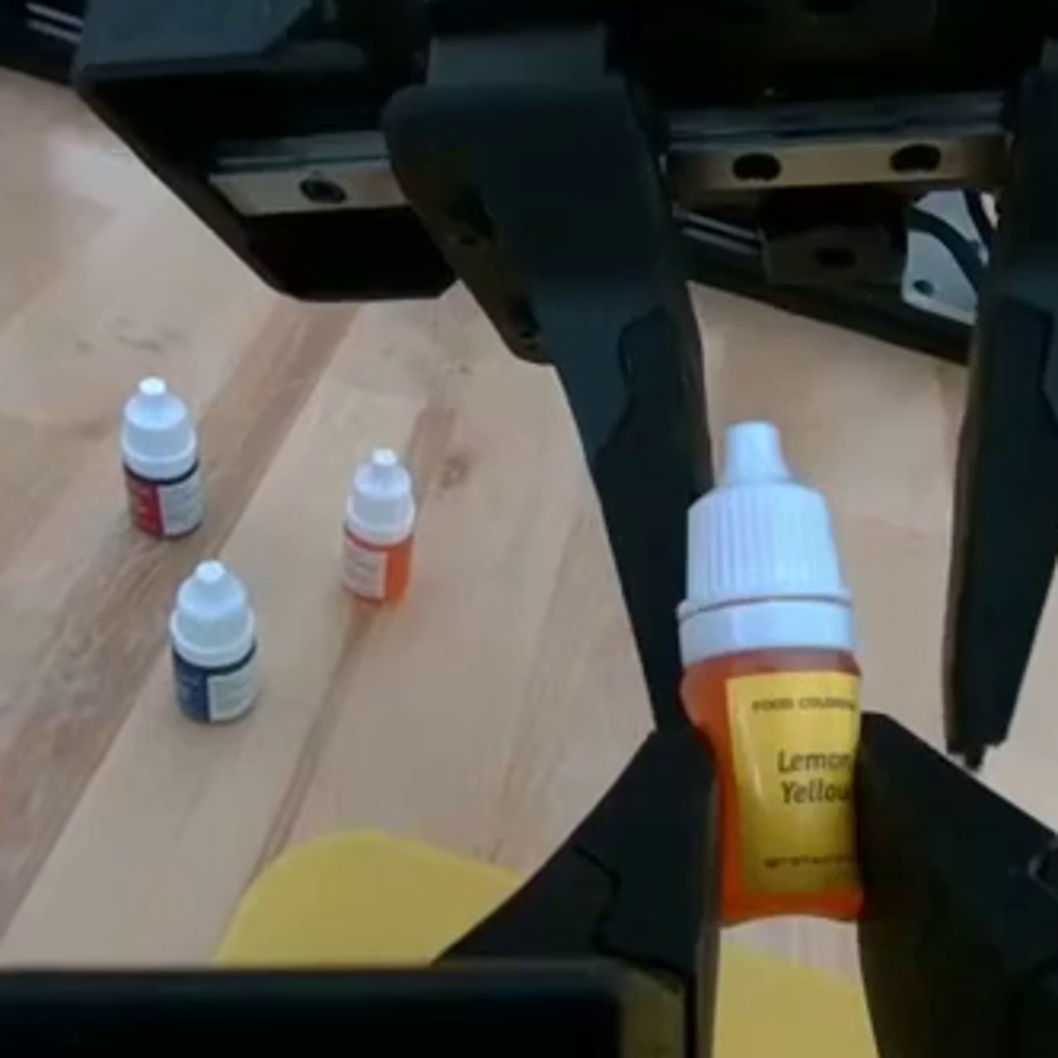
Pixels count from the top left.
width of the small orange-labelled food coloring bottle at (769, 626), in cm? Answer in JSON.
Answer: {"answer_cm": 1.7}
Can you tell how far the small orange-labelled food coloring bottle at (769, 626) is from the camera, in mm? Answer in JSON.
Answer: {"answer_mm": 100}
